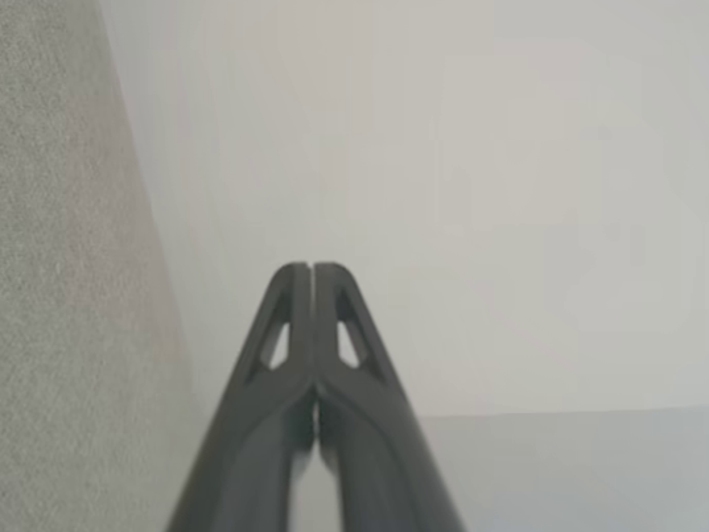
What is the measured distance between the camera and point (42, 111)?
0.872 ft

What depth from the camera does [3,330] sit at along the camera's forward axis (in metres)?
0.234

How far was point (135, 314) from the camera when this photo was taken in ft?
1.255

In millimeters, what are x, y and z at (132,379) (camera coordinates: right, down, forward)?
(-128, 65, 376)

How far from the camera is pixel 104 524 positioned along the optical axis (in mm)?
331

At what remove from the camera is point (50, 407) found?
0.891 ft

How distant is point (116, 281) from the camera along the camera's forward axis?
1.160ft

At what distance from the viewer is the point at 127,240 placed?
37.4 cm

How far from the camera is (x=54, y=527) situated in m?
0.280

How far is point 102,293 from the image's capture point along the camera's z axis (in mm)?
328
